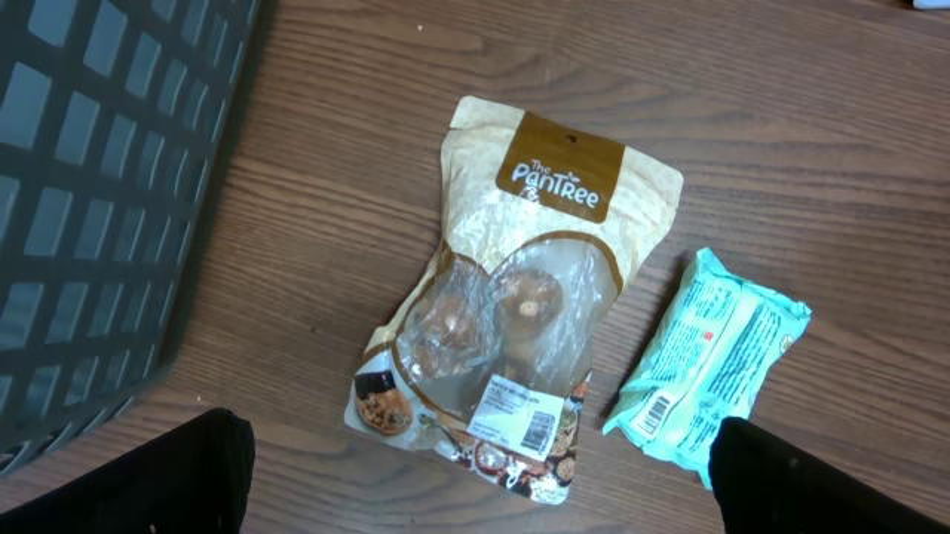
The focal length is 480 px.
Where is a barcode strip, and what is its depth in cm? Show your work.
Pixel: (542, 422)
Endpoints: (532, 449), (546, 415)
Size in the image = √((546 - 532)² + (449 - 415)²) = 37 px
Real size ≈ 2.2 cm
Distance = focal length × real size / size in the image = 480 × 2.2 / 37 = 28.5 cm
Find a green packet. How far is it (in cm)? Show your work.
Pixel: (734, 324)
Endpoints: (655, 457), (754, 283)
Size in the image = √((754 - 655)² + (457 - 283)²) = 200 px
Real size ≈ 12.1 cm
Distance = focal length × real size / size in the image = 480 × 12.1 / 200 = 29.0 cm
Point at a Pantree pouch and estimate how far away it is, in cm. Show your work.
Pixel: (469, 387)
Endpoints: (450, 459), (577, 131)
Size in the image = √((577 - 450)² + (459 - 131)²) = 352 px
Real size ≈ 21.7 cm
Distance = focal length × real size / size in the image = 480 × 21.7 / 352 = 29.6 cm
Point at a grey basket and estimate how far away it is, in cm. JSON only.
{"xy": [126, 76], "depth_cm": 19.3}
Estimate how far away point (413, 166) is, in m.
0.320
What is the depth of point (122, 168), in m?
0.204
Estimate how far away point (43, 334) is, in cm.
18.6
